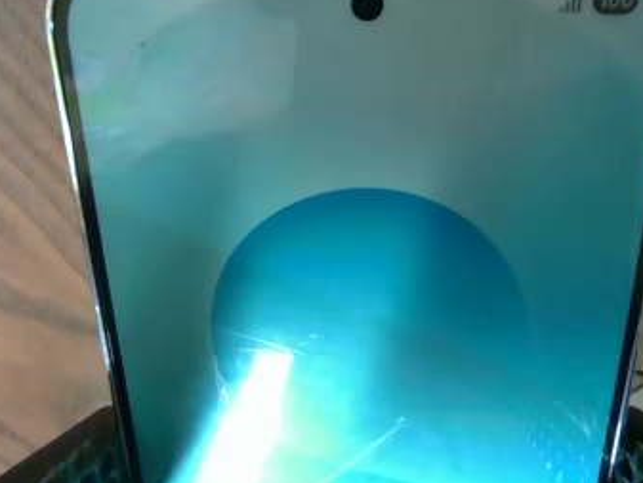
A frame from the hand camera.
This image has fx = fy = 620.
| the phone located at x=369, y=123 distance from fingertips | 5 cm |
